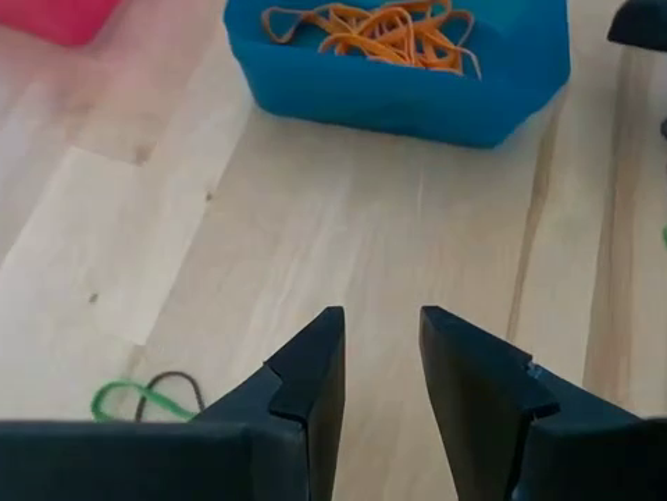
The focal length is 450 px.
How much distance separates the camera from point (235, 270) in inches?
10.09

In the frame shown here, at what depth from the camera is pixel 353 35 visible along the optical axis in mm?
283

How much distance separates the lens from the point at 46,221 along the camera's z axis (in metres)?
0.26

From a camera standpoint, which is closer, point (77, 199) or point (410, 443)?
point (410, 443)

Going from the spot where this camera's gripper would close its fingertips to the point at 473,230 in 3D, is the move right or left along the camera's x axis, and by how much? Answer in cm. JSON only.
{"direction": "right", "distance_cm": 7.4}

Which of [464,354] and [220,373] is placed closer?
[464,354]

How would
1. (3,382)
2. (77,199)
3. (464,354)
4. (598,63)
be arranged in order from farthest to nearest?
(598,63)
(77,199)
(3,382)
(464,354)

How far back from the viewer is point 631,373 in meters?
0.25

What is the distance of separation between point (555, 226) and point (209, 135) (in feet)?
0.73

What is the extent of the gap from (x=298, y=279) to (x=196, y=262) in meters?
0.06

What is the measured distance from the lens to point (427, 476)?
0.23 meters

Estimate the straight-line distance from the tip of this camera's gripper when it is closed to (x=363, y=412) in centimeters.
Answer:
14.1

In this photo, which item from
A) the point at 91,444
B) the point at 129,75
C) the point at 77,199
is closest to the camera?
the point at 91,444

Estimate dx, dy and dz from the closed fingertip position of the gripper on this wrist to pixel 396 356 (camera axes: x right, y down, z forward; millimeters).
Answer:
(23, 38, 136)

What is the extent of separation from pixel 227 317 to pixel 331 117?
0.454ft

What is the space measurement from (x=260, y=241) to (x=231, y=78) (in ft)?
0.39

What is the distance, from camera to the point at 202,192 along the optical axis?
0.27m

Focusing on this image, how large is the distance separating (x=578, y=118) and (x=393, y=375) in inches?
8.60

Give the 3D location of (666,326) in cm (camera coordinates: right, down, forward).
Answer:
(19.7, 4.5, 26.0)

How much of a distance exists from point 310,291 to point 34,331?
148 mm

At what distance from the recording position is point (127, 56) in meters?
0.30

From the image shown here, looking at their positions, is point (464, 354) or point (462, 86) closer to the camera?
point (464, 354)

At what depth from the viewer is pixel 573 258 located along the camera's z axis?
0.891 feet

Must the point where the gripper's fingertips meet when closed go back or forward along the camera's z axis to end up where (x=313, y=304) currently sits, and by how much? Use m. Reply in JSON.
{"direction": "forward", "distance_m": 0.143}

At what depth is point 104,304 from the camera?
24.6 centimetres

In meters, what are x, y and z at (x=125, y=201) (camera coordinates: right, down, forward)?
(-0.122, -0.029, 0.266)

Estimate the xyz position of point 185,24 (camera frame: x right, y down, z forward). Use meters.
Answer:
(-0.103, -0.157, 0.313)
